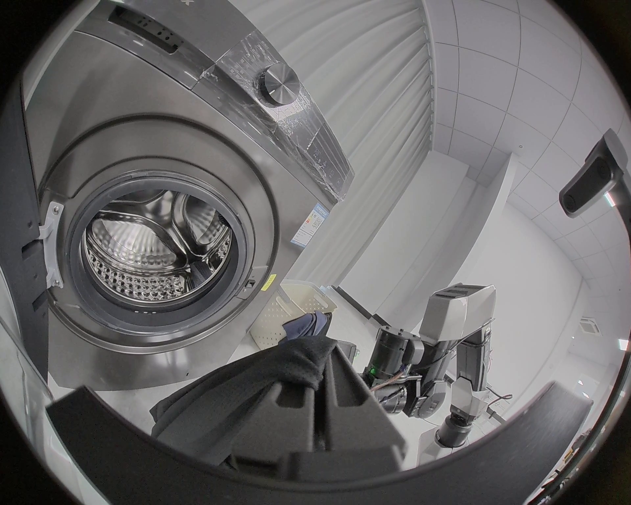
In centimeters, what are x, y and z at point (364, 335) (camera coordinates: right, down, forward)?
(55.4, 93.3, 175.3)

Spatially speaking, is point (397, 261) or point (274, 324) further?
point (397, 261)

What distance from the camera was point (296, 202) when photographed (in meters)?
0.35

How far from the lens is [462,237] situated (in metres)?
1.99

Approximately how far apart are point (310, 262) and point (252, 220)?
4.549 ft

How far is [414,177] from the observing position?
2.29 meters

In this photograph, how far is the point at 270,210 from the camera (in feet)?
1.06

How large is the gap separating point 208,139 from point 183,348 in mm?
474

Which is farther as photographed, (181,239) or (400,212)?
(400,212)

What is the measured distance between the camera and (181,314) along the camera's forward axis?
31.7 centimetres

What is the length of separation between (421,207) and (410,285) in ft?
3.83

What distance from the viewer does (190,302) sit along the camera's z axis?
14.01 inches

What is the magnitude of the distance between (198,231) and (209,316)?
0.31m

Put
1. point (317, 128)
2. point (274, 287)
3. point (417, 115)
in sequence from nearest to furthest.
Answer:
1. point (317, 128)
2. point (274, 287)
3. point (417, 115)

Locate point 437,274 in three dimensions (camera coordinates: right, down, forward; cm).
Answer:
(174.9, 31.9, 212.0)

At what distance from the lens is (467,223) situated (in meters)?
1.97

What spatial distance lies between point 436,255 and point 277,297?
237.5 cm

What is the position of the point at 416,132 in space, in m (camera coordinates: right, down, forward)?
(1.211, -1.432, 1.595)

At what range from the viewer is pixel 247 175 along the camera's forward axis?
0.25 meters

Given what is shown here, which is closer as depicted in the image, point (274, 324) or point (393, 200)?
point (274, 324)

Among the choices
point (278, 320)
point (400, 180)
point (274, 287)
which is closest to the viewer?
point (274, 287)

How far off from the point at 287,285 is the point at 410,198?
2.33m

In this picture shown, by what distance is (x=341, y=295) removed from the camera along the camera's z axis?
2626 millimetres
